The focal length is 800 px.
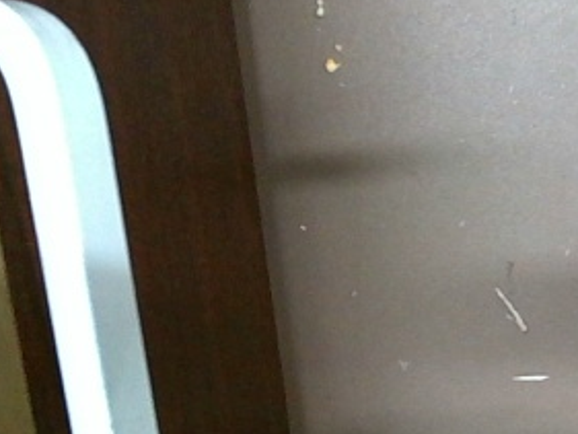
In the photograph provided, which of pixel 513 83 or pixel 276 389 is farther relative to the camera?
pixel 276 389

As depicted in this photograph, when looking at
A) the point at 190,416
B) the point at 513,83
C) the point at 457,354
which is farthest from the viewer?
the point at 457,354

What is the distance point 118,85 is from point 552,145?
5.03 inches

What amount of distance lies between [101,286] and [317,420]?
16.7cm

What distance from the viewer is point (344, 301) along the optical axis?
275 mm

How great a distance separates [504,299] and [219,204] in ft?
0.313

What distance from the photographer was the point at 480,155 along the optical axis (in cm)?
24.8

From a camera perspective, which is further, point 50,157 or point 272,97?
point 272,97

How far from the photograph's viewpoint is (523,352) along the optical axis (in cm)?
25.2

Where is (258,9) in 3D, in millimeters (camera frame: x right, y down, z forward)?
(-9, -69, 271)

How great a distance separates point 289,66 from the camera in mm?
270

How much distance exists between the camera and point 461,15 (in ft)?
0.802

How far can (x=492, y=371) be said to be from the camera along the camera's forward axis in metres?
0.257

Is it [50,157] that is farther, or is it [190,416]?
[190,416]

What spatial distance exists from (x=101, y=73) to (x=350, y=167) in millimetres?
97

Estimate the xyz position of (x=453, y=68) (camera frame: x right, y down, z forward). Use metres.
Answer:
(0.052, -0.047, 0.248)

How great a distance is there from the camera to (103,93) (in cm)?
19.6

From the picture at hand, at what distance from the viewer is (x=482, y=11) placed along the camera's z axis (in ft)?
0.792

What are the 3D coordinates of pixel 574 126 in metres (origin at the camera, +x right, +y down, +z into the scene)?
(0.088, -0.028, 0.235)

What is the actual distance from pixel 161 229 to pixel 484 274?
10.4 centimetres

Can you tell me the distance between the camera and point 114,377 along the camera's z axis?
0.136 m

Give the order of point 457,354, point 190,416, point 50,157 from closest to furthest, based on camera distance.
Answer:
point 50,157
point 190,416
point 457,354

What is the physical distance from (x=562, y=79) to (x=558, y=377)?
0.314ft
